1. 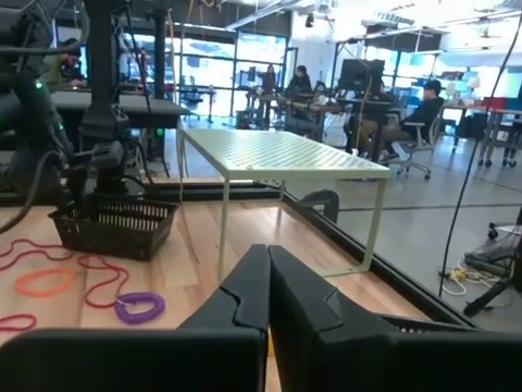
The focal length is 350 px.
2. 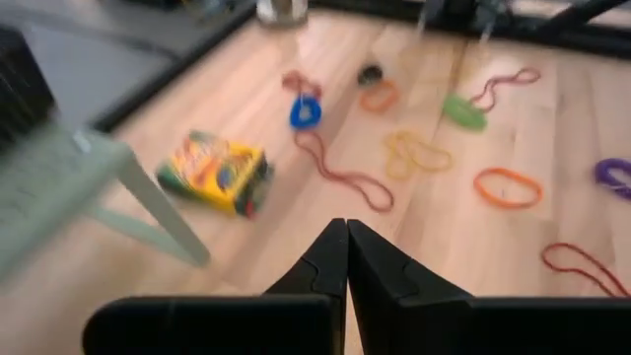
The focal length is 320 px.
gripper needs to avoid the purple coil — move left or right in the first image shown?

Right.

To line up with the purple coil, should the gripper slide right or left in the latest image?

Right.

